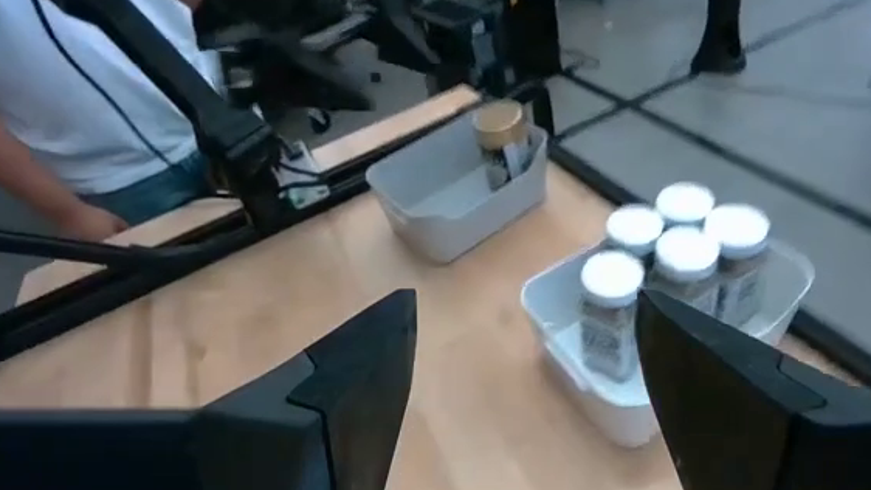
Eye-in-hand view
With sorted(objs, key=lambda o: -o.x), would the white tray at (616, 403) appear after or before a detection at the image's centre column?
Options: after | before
before
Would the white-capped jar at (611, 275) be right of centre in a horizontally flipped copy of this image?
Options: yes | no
no
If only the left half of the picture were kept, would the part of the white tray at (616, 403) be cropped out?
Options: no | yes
yes
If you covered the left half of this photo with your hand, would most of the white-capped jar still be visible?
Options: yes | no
yes
